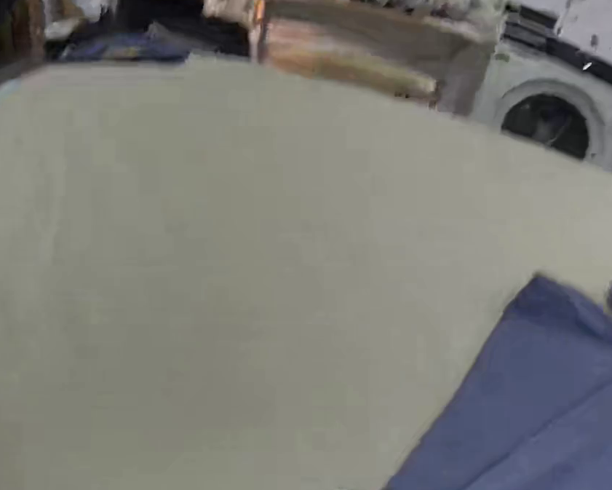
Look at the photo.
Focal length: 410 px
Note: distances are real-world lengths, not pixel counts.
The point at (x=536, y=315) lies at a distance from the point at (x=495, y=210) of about 0.21 m.
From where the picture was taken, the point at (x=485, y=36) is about 1.26 m away.
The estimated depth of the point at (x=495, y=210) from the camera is 0.52 m.
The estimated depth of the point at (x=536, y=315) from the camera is 0.34 m.
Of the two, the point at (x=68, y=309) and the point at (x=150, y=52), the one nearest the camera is the point at (x=68, y=309).
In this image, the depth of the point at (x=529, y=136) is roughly 1.37 m.
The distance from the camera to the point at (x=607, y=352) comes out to 0.32 m.
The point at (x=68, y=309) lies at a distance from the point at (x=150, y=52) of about 0.73 m.
